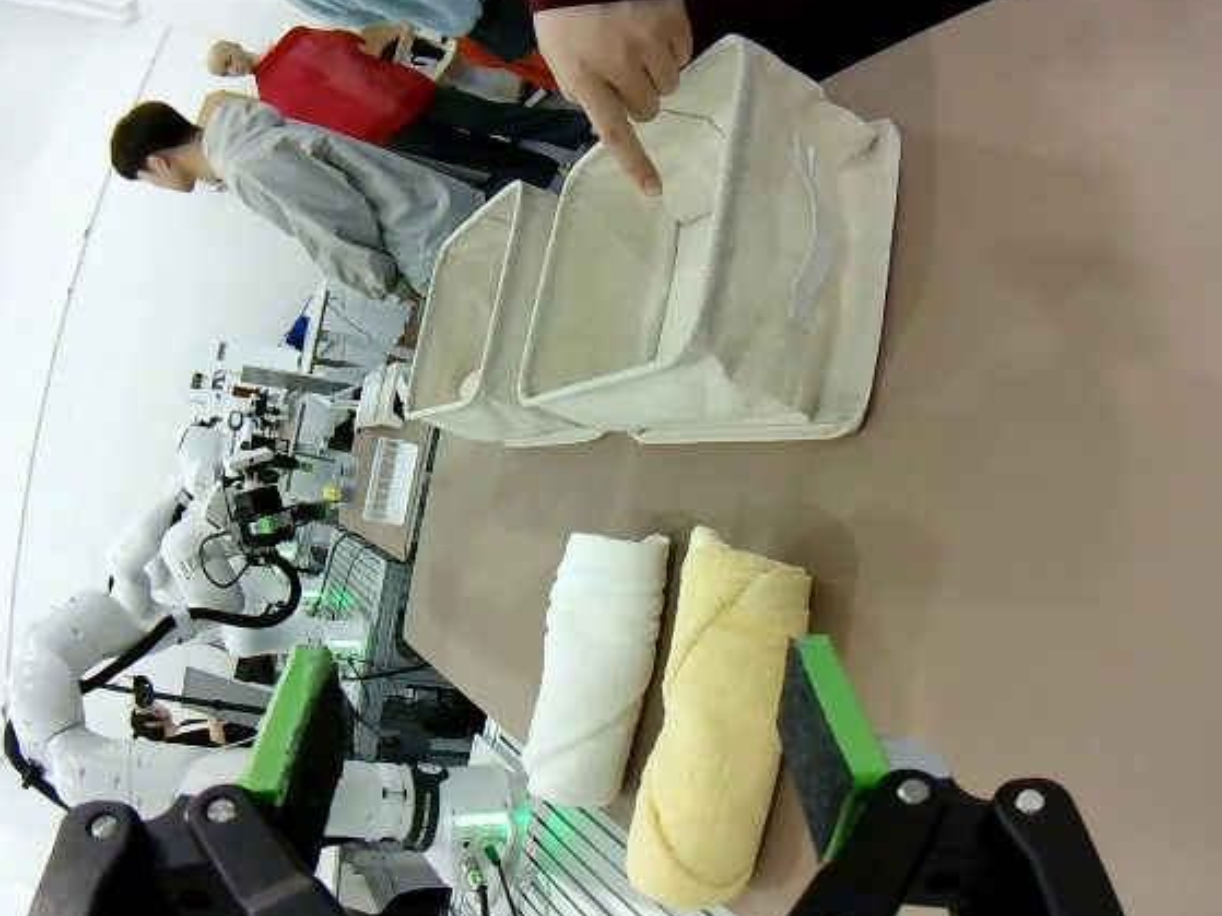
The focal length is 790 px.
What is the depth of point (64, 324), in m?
4.382
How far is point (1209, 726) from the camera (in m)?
0.231
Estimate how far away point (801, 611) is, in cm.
43.9
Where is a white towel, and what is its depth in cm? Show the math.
Pixel: (597, 659)
Opposite edges: (573, 806), (617, 538)
Span in pixels = sqrt((617 - 573)^2 + (806 - 538)^2) = 272 px
Real span: about 20.6 cm
Depth = focal length * real span / span in pixels = 790 * 20.6 / 272 = 59.8 cm
